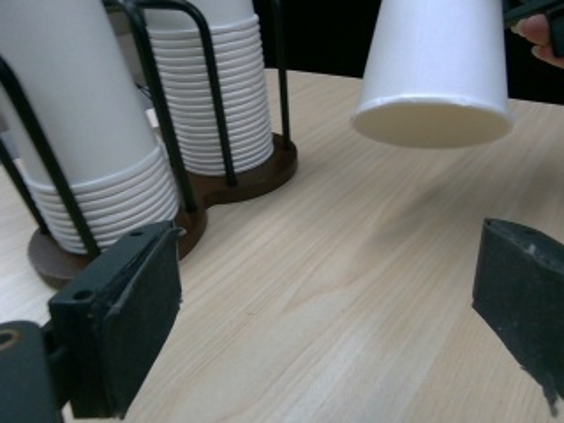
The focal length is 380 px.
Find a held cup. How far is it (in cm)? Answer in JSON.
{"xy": [436, 71], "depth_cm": 16.4}
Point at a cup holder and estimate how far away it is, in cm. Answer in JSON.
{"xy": [233, 180], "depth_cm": 26.7}
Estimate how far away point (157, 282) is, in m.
0.08
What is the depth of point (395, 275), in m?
0.20
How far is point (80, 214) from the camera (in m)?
0.18
